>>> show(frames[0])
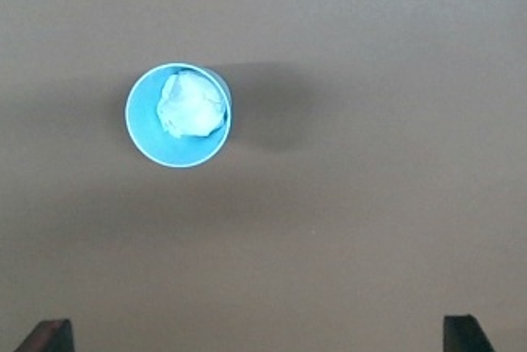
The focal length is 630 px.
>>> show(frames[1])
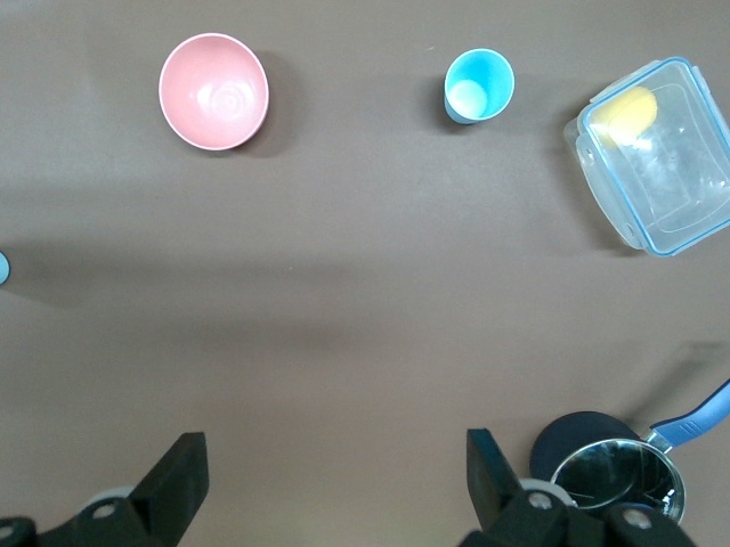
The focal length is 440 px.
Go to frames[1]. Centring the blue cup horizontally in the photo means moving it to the left.
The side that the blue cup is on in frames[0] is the left.
